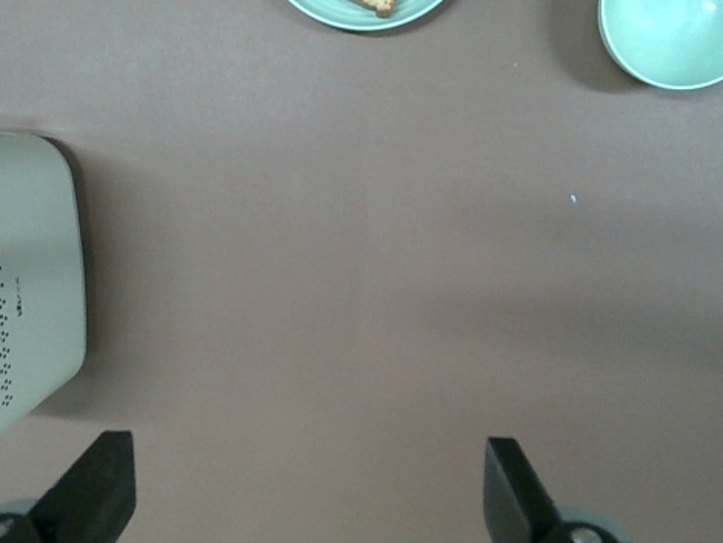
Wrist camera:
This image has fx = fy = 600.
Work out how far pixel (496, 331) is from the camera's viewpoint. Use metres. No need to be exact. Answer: About 0.58 m
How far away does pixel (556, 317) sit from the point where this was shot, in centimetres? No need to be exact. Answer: About 58 cm
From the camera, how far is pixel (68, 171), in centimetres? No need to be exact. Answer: About 55 cm
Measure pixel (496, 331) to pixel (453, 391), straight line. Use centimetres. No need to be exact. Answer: About 7 cm
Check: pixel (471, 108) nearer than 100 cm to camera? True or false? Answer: True
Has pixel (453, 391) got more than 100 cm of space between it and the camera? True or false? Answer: False
